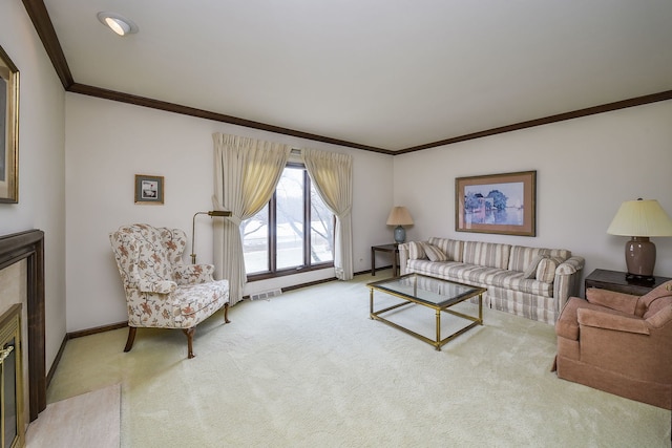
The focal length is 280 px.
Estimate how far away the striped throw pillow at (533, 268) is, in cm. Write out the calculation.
Edges: (540, 254), (528, 278)
True size ≈ 33.7 cm
Size in the image = √((540 − 528)² + (278 − 254)²) = 27 px
Depth = focal length × true size / size in the image = 280 × 33.7 / 27 = 349.5 cm
